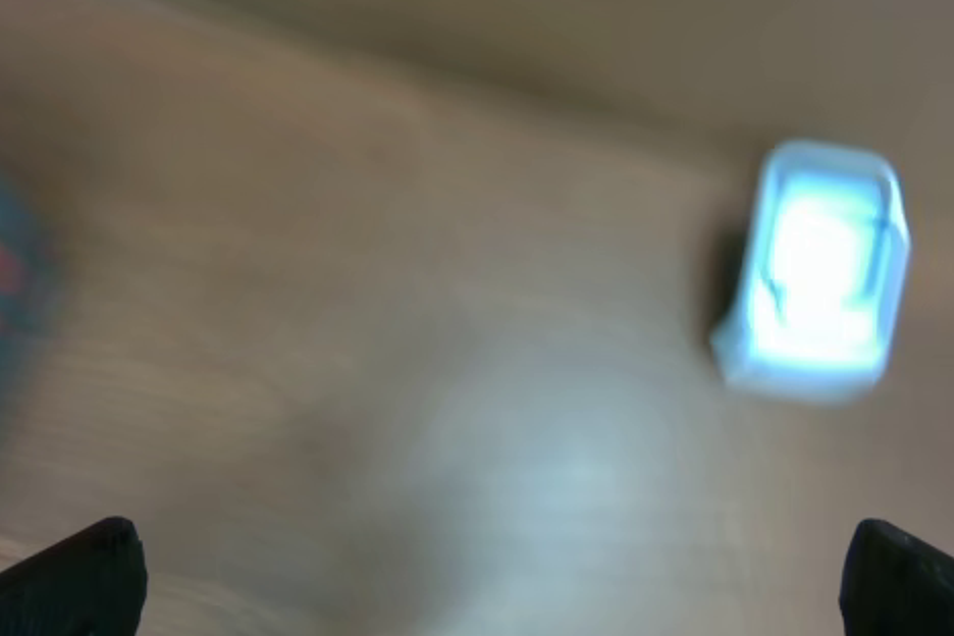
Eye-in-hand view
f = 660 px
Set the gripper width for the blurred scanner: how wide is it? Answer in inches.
4.0
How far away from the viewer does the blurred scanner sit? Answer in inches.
15.9
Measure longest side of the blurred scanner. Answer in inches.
6.7
